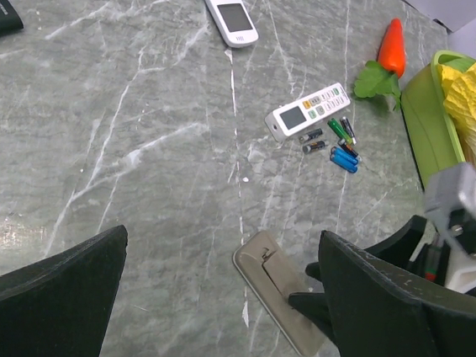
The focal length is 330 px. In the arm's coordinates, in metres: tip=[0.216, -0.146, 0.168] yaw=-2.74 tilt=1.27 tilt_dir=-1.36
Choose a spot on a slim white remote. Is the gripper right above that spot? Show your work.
Slim white remote: pixel (220, 9)
Where the gripper would land: (130, 270)
Error right in the picture ≈ 0.062 m
Error up in the picture ≈ 0.302 m
Picture right, in the arm's axes = (cos(yaw), sin(yaw)) = (cos(-2.74), sin(-2.74)) = (-0.920, -0.391)
Picture up, in the arm's axes = (-sin(yaw), cos(yaw)) = (0.391, -0.920)
Move = error right · picture right + error up · picture up = 0.062 · (-0.920, -0.391) + 0.302 · (0.391, -0.920) = (0.061, -0.302) m
Target = tip + move = (0.216, -0.146) + (0.061, -0.302) = (0.277, -0.448) m
Length of the move = √(0.061² + (-0.302)²) = 0.308 m
Lined up (within 0.02 m)? 0.308 ≥ 0.02, so no
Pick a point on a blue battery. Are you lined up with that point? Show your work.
Blue battery: pixel (335, 157)
Where the gripper would land: (130, 270)
Error right in the picture ≈ 0.247 m
Error up in the picture ≈ 0.162 m
Picture right, in the arm's axes = (cos(yaw), sin(yaw)) = (cos(-2.74), sin(-2.74)) = (-0.920, -0.391)
Picture up, in the arm's axes = (-sin(yaw), cos(yaw)) = (0.391, -0.920)
Move = error right · picture right + error up · picture up = 0.247 · (-0.920, -0.391) + 0.162 · (0.391, -0.920) = (-0.164, -0.246) m
Target = tip + move = (0.216, -0.146) + (-0.164, -0.246) = (0.052, -0.392) m
Length of the move = √((-0.164)² + (-0.246)²) = 0.296 m
Lined up (within 0.02 m)? 0.296 ≥ 0.02, so no
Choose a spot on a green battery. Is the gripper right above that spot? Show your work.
Green battery: pixel (335, 127)
Where the gripper would land: (130, 270)
Error right in the picture ≈ 0.252 m
Error up in the picture ≈ 0.210 m
Picture right, in the arm's axes = (cos(yaw), sin(yaw)) = (cos(-2.74), sin(-2.74)) = (-0.920, -0.391)
Picture up, in the arm's axes = (-sin(yaw), cos(yaw)) = (0.391, -0.920)
Move = error right · picture right + error up · picture up = 0.252 · (-0.920, -0.391) + 0.210 · (0.391, -0.920) = (-0.150, -0.292) m
Target = tip + move = (0.216, -0.146) + (-0.150, -0.292) = (0.066, -0.438) m
Length of the move = √((-0.150)² + (-0.292)²) = 0.328 m
Lined up (within 0.02 m)? 0.328 ≥ 0.02, so no
